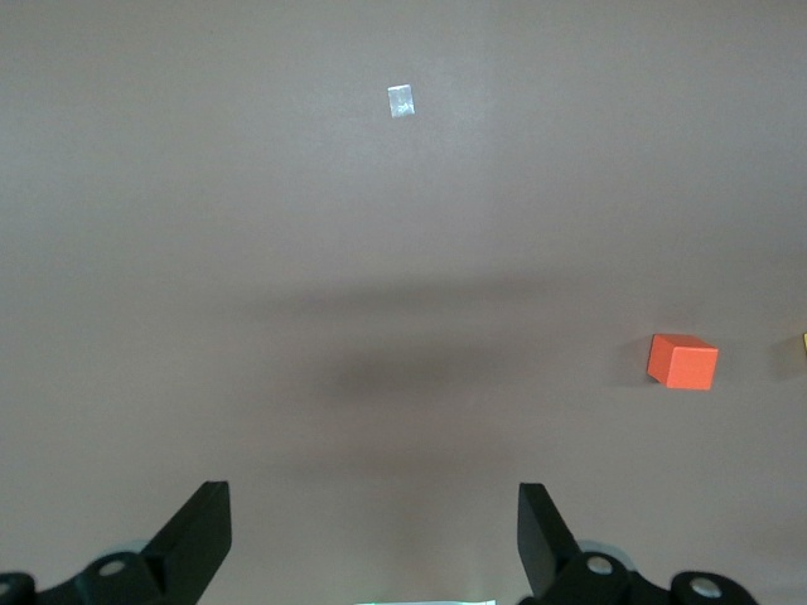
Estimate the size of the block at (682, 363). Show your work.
Real span ≈ 6.3 cm
Edges: (678, 388), (687, 335)
Apparent span = √((687 - 678)² + (388 - 335)²) = 54 px
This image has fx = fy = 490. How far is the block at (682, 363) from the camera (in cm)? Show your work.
Distance from the camera = focal length × real span / apparent span = 490 × 6.3 / 54 = 57.2 cm
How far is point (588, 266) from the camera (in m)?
0.555
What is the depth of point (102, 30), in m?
0.495
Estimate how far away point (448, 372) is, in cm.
58.5
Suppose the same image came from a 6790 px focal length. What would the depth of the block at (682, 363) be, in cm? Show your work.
Distance from the camera = focal length × real span / apparent span = 6790 × 6.3 / 54 = 792.2 cm
